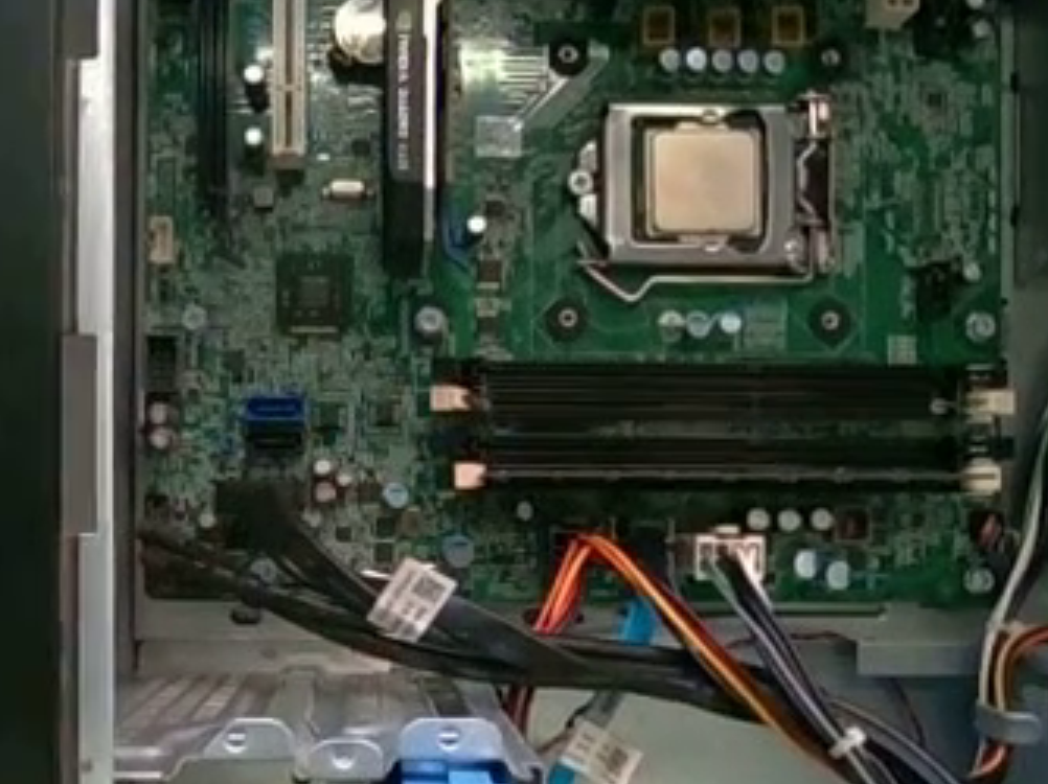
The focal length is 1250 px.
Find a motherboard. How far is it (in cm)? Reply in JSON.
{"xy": [578, 89], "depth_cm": 35.2}
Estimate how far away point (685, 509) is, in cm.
34.8
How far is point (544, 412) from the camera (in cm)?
34.2
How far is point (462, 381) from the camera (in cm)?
33.7
